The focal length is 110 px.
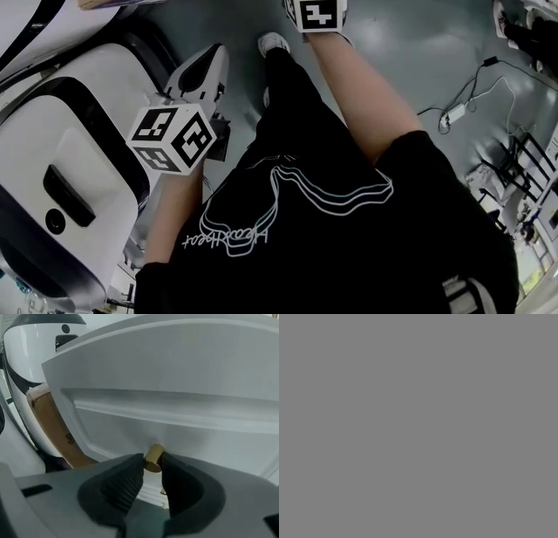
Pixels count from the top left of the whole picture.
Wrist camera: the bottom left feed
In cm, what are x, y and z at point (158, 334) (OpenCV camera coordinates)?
(1.2, -6.2, 5.6)

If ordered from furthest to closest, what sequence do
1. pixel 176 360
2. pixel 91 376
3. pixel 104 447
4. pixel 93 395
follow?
pixel 104 447 → pixel 93 395 → pixel 91 376 → pixel 176 360

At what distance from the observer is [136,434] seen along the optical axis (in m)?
0.125

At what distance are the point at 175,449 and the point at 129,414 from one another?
0.062 metres

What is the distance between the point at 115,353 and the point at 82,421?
117 millimetres

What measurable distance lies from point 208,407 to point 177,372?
0.136ft

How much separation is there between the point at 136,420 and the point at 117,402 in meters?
0.029

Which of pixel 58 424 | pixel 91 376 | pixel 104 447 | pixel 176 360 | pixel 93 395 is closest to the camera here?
pixel 176 360

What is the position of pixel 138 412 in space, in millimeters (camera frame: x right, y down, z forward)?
(-1, -14, 111)

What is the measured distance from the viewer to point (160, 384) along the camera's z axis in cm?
8.1

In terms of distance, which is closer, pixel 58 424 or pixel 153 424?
pixel 153 424

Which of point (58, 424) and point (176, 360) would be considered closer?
point (176, 360)

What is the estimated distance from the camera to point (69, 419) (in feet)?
0.553

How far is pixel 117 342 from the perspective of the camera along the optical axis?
73 millimetres

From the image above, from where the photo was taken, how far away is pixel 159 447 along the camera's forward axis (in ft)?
0.385

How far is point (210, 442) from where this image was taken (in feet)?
0.308

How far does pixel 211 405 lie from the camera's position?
7.7cm

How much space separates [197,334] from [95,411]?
0.135 metres

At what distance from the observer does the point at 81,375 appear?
0.109 metres

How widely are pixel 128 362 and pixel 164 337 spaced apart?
0.037 m

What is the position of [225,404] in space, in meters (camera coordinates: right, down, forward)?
(0.070, -0.014, 0.071)

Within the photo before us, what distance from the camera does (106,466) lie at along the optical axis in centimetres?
8.2

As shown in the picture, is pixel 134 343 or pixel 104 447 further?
pixel 104 447
